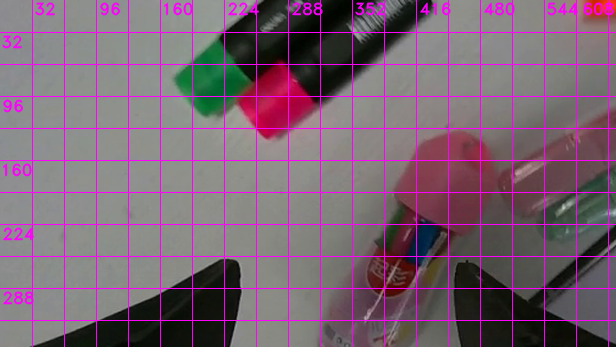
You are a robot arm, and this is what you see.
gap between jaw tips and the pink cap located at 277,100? approx. 4.7 inches
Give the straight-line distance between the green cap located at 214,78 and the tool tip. approx. 5.5 inches
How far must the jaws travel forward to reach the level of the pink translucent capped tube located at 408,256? approx. 1.9 inches
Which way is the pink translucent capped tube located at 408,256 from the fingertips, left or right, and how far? 1.1 inches to the right
